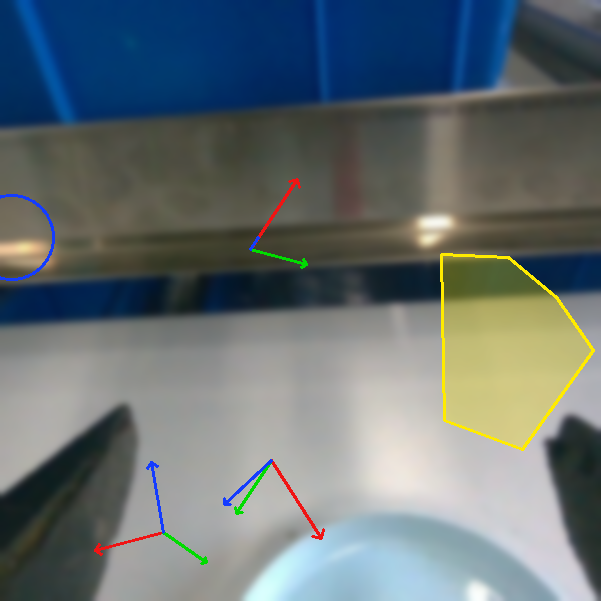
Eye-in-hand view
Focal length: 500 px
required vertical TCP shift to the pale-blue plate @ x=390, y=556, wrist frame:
Down 176 mm
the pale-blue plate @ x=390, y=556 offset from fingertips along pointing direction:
86 mm
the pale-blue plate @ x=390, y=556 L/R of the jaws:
Right
